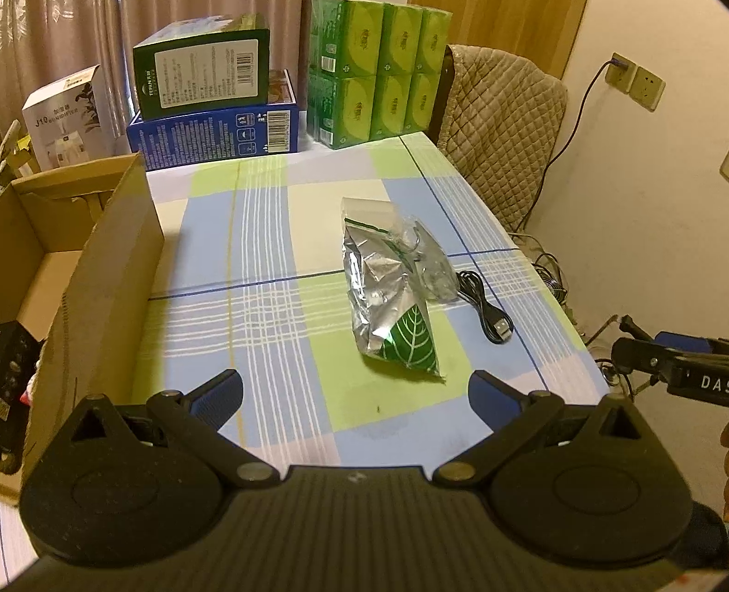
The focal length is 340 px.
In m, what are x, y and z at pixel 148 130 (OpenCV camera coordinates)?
(-0.328, -0.251, 0.407)

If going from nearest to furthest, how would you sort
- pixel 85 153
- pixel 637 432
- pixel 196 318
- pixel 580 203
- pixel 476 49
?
pixel 637 432
pixel 196 318
pixel 85 153
pixel 476 49
pixel 580 203

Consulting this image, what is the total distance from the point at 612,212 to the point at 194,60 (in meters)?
0.946

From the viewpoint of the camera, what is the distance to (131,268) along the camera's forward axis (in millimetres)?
276

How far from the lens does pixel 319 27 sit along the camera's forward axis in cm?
40.9

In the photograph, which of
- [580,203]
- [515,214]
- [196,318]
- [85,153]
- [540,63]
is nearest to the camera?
[196,318]

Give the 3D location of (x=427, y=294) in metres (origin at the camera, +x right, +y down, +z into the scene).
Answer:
(0.067, -0.001, 0.366)

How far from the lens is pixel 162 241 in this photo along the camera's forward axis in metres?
0.366

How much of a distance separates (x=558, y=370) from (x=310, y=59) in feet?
1.886

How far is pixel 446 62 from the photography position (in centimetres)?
58.3

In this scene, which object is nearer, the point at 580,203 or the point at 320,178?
the point at 320,178

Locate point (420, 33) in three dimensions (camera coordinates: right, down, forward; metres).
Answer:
(0.098, -0.449, 0.459)

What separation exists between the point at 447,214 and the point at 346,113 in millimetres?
236

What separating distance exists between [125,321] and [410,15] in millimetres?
585

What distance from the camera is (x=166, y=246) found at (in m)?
0.370

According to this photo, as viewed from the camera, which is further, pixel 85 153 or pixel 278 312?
pixel 85 153

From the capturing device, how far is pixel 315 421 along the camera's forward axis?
0.900 ft

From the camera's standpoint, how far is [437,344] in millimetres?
340

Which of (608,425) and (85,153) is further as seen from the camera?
(85,153)

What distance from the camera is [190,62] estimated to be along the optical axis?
0.351m

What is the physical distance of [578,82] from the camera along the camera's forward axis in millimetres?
662

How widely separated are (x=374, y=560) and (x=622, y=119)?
0.954 meters

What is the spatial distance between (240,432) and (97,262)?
180 millimetres
